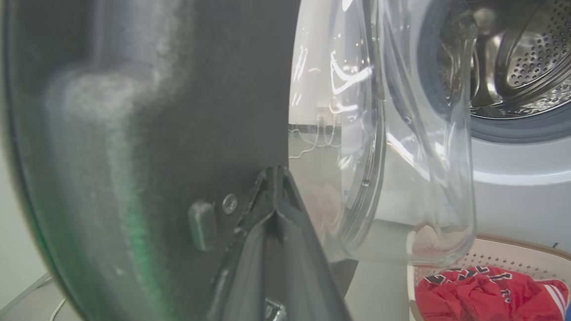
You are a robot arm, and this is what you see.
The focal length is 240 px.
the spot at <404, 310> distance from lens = 0.52 metres
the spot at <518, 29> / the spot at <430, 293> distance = 0.71 metres
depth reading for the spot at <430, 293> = 0.48 metres
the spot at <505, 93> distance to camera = 0.71 metres
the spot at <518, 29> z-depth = 0.62 metres
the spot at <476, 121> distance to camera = 0.45 metres
